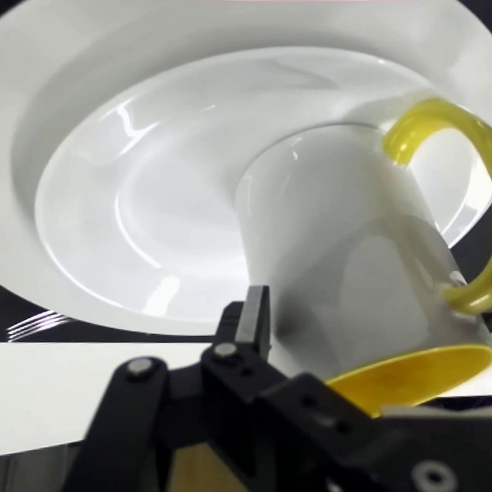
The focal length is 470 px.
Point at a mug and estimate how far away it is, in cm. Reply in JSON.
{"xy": [378, 326], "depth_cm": 14.4}
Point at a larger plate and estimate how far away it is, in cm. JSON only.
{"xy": [65, 52], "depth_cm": 13.2}
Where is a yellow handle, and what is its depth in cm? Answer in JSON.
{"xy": [436, 115], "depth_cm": 16.3}
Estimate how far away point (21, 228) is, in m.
0.19
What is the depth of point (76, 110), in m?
0.15
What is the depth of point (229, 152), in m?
0.19
